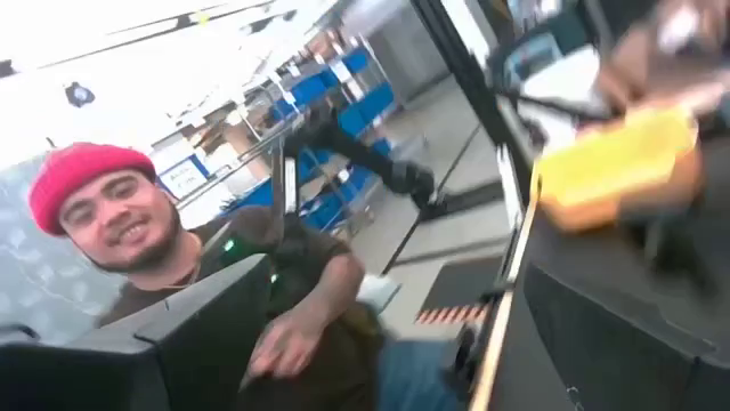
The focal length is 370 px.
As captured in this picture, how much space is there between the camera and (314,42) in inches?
161.44

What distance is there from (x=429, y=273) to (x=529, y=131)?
46.98 inches

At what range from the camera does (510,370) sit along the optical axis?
0.422m

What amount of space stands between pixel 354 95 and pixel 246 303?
14.214ft

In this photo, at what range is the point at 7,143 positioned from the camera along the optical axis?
2.822 m

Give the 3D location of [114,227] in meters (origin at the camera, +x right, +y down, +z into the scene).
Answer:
(-0.368, 0.030, 0.534)

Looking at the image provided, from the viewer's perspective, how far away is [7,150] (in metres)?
2.813

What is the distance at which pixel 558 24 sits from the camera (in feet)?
7.395

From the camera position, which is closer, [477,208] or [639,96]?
[477,208]

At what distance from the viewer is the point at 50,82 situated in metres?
3.032

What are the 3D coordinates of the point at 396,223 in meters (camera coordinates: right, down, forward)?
(0.282, 0.151, 3.462)

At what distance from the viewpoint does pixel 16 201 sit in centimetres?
260.8

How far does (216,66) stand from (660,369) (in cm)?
426.3

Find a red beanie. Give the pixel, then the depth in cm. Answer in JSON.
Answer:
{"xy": [86, 174], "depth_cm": 51.4}

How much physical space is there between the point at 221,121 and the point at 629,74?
332.8 cm

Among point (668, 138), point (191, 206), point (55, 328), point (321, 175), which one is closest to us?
point (668, 138)

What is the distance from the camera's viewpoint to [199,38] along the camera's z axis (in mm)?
3637
